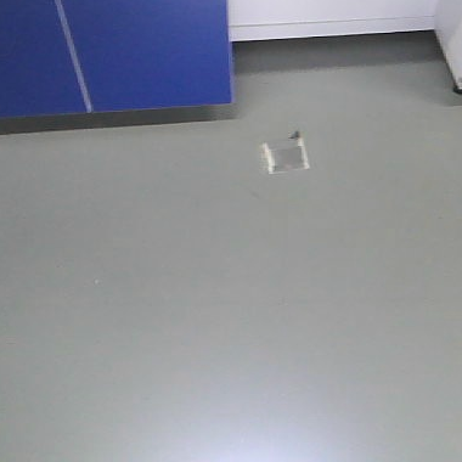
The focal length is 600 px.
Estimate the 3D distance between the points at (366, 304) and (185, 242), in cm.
47.0
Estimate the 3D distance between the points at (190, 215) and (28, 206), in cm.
43.9
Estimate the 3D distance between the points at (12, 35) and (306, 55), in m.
0.902
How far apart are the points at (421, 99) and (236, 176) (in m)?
0.641
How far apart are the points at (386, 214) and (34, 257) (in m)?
0.895
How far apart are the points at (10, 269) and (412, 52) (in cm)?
137.0
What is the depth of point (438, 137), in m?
1.724
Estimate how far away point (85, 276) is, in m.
1.459
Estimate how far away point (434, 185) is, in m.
1.616
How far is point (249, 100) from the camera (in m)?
1.802
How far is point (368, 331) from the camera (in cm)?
135.1
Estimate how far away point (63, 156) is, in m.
1.690
